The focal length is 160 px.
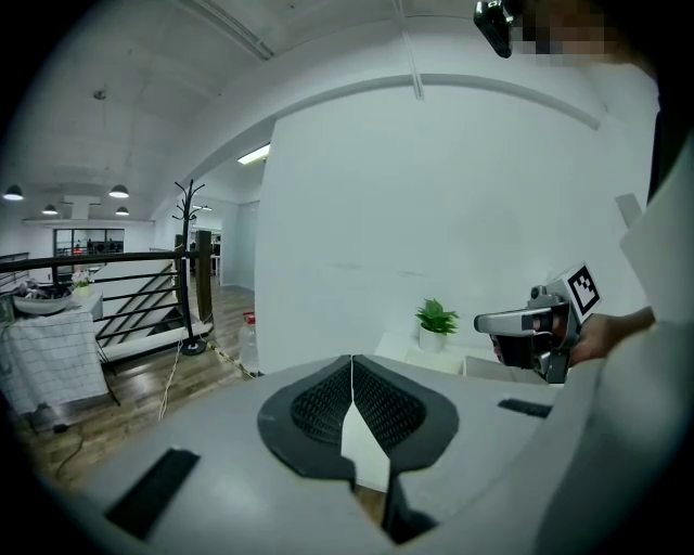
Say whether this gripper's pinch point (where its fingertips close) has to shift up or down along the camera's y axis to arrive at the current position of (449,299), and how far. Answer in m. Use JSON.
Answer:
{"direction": "down", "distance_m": 0.052}

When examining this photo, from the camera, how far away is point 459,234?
0.595 m

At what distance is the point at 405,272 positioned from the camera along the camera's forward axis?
695 millimetres

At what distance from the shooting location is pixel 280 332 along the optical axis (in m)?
1.021

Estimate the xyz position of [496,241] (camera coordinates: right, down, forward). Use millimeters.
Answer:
(607, -139, 534)

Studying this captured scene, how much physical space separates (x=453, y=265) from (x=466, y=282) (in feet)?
0.302

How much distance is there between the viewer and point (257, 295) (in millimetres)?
1088

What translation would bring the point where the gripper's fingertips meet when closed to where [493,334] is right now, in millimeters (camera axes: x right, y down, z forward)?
(185, 26, 59)

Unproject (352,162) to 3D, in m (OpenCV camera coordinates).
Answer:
(0.022, -0.586, 0.750)

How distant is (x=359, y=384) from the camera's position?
9.3cm

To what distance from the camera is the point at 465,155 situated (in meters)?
0.543

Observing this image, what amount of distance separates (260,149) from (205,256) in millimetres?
2244

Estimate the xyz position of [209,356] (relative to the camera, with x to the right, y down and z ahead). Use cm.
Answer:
(-146.4, 85.9, 131.7)

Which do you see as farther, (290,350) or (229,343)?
(229,343)

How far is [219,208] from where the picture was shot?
143.32 inches

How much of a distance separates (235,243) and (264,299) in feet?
13.610

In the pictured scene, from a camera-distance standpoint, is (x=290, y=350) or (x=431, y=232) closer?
(x=431, y=232)

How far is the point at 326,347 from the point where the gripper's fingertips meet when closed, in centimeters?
85.9

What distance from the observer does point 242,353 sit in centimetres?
123.4

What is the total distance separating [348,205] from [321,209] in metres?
0.157

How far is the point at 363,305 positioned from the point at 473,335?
51.9 cm

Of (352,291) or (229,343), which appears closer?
(352,291)

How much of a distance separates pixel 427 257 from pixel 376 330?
40.9 centimetres

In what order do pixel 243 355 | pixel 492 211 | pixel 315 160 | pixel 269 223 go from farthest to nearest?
1. pixel 243 355
2. pixel 269 223
3. pixel 315 160
4. pixel 492 211

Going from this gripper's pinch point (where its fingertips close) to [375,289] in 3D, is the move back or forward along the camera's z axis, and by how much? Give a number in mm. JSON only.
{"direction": "forward", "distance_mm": 642}

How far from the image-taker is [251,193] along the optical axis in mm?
3654

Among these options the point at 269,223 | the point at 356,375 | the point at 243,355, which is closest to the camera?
the point at 356,375
